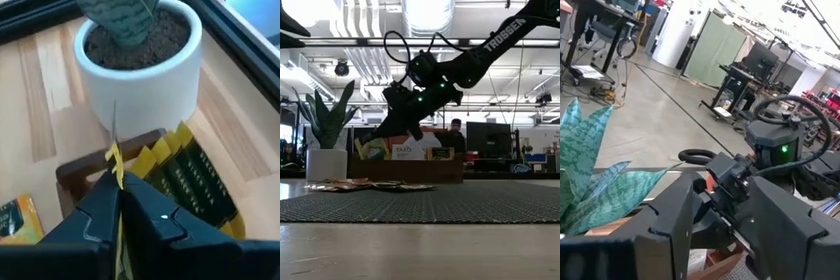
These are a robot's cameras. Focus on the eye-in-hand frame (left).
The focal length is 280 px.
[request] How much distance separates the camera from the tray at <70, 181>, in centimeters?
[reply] I'd estimate 16.2 centimeters.
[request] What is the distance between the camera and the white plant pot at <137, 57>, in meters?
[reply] About 0.200 meters from the camera.
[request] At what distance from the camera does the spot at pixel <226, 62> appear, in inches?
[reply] Estimated at 11.2 inches.
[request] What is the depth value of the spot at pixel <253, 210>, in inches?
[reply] Approximately 8.0 inches.
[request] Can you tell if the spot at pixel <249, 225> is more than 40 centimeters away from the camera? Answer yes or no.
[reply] no
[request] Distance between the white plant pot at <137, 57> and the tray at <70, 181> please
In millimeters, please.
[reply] They're about 98 millimeters apart.
